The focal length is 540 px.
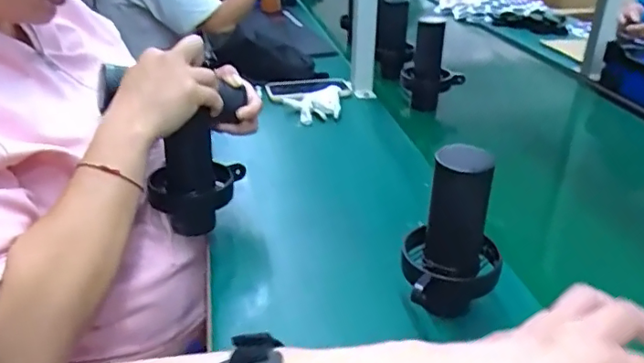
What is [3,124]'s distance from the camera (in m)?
0.502

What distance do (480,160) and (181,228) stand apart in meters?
0.346

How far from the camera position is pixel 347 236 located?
116.1 cm

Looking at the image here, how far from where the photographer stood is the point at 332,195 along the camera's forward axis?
3.698 ft

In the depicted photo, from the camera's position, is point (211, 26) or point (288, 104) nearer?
point (288, 104)

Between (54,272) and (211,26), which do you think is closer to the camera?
(54,272)

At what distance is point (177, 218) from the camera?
60.8cm

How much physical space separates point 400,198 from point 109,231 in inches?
30.19

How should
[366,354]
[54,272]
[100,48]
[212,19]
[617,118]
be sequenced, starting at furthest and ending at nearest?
1. [212,19]
2. [617,118]
3. [100,48]
4. [54,272]
5. [366,354]

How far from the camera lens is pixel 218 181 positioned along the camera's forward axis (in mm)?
667

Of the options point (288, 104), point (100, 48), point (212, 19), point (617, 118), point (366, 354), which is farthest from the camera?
point (212, 19)

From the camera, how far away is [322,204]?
3.713 ft

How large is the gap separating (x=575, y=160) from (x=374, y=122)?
54.7 centimetres

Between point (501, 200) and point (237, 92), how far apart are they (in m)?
1.097

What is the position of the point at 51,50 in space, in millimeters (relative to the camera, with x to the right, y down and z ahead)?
(-321, -155, 638)

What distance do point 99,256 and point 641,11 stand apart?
5.597ft

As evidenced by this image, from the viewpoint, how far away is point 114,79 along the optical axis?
0.606 m

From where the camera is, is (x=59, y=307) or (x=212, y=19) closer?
(x=59, y=307)

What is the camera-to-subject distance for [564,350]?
9.98 inches

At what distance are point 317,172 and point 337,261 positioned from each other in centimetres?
20.6

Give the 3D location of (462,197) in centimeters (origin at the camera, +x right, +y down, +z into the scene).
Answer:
(13.5, 1.5, 51.6)

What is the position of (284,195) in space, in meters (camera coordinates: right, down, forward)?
(-0.076, 0.028, 1.097)

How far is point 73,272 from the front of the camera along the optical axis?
1.571 feet
